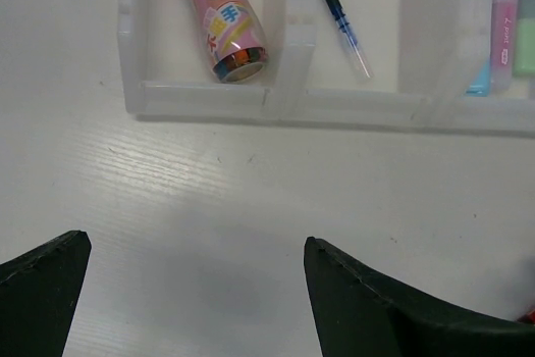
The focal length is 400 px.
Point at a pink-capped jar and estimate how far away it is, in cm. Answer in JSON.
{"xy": [233, 42], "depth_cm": 29.1}
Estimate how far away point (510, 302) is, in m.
0.351
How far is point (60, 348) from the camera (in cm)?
12.7
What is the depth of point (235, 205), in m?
0.339
